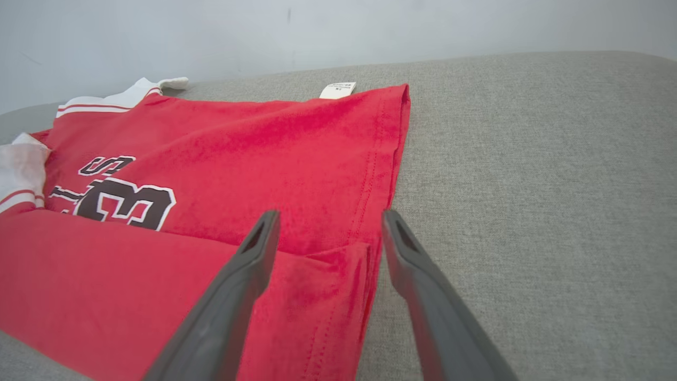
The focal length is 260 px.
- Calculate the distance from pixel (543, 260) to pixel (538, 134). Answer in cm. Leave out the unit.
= 8.7
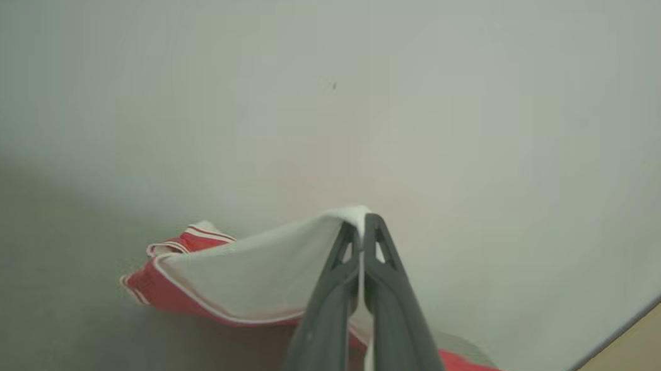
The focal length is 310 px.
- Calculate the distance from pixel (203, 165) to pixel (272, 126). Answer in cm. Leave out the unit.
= 10.9
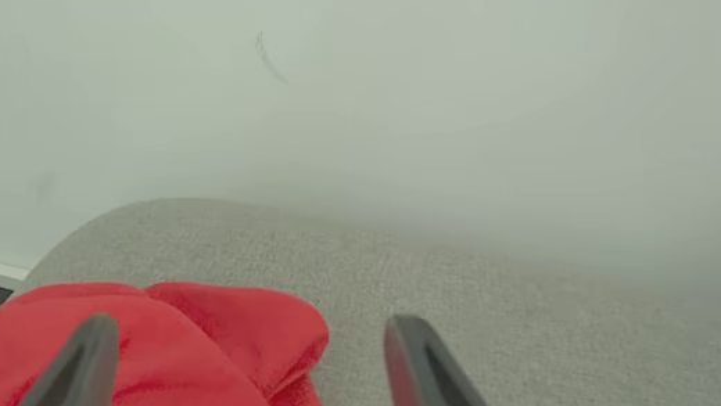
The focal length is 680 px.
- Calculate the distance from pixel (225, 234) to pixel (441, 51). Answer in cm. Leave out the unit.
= 19.0
